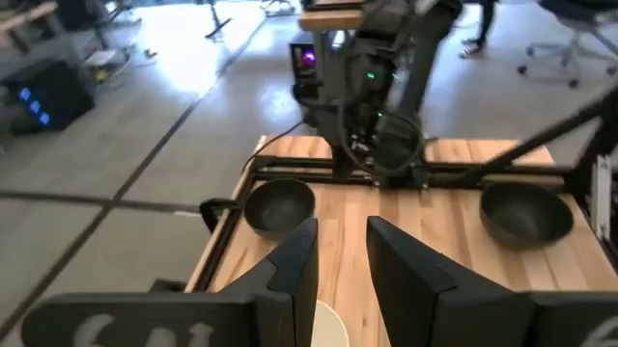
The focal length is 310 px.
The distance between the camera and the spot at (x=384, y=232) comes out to 3.6 inches.
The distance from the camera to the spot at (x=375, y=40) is 16.7 inches.
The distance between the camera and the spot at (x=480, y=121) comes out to 89.4 inches.
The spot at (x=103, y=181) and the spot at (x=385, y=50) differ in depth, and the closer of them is the spot at (x=385, y=50).
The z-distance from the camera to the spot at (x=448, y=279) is 2.5 inches.
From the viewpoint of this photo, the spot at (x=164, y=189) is 85.5 inches away.
